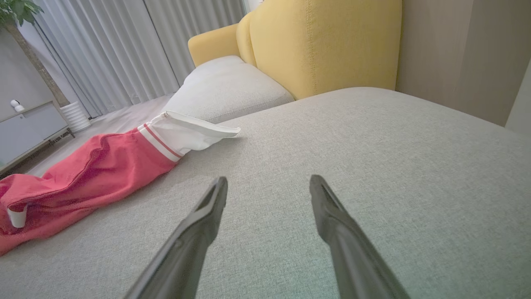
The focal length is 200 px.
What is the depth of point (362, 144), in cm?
27.5
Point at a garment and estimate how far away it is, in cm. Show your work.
Location: (95, 175)
Endpoints: (94, 136), (122, 198)
Apparent span = sqrt((122 - 94)^2 + (198 - 136)^2) = 68 px
Physical span ≈ 9.4 cm
Distance = focal length * physical span / apparent span = 200 * 9.4 / 68 = 27.6 cm
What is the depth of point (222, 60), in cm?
224.2
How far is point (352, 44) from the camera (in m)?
0.57
